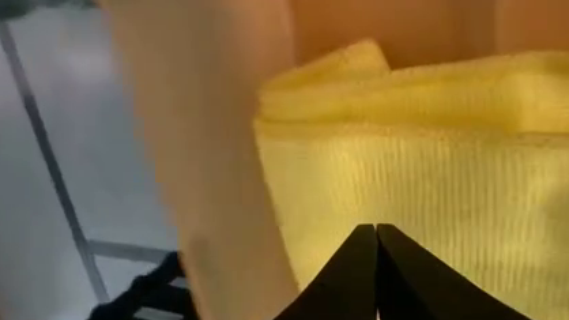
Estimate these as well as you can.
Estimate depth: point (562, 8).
approximately 0.110 metres
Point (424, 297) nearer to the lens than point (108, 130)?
yep
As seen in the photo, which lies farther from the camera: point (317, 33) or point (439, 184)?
point (317, 33)
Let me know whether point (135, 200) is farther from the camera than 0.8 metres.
yep
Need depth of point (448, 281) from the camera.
approximately 0.070 metres
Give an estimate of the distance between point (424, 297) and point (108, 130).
approximately 1.131 metres
